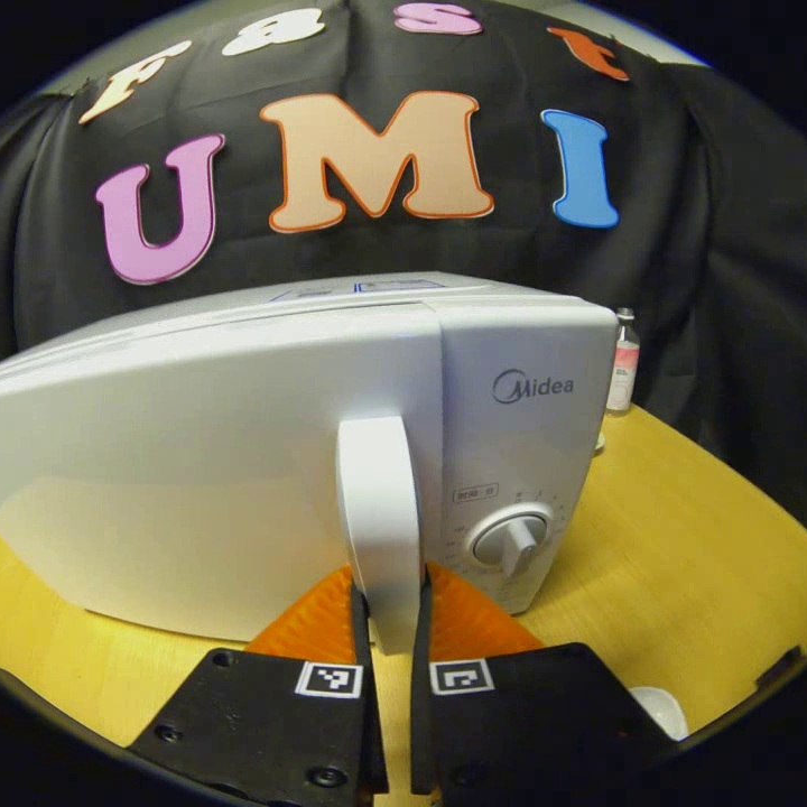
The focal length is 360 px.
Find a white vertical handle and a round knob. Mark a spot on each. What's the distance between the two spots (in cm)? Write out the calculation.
White vertical handle: pixel (378, 519), depth ≈ 9.4 cm
Round knob: pixel (503, 547), depth ≈ 14.4 cm
Offset in the image plane ≈ 6.5 cm
Depth offset = 14.4 - 9.4 = 5.0 cm
Straight-line distance = √(offset in the image plane² + depth offset²) = √(6.5² + 5.0²) = 8.2 cm
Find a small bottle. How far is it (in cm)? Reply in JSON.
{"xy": [628, 343], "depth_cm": 42.5}
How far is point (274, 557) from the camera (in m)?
0.137
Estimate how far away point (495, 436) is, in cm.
12.0
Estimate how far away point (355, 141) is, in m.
0.395
